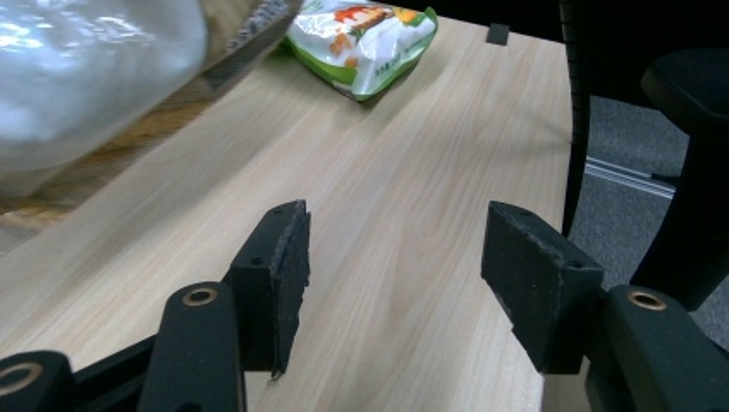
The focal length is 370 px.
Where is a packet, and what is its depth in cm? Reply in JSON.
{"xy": [358, 40], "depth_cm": 27.0}
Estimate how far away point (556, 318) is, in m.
0.072
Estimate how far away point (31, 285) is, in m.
0.179
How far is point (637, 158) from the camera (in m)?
1.254
